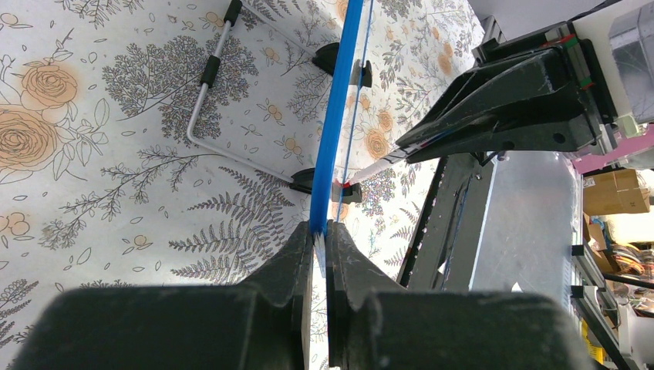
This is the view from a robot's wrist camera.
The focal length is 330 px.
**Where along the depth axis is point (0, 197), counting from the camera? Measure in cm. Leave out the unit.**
18.7

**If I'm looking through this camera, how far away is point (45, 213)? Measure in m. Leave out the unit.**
0.198

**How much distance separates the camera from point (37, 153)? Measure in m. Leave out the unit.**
0.201

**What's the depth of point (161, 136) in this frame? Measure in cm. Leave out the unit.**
24.9

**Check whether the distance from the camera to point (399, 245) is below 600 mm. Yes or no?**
Yes

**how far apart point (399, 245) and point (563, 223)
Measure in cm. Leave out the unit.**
63.3

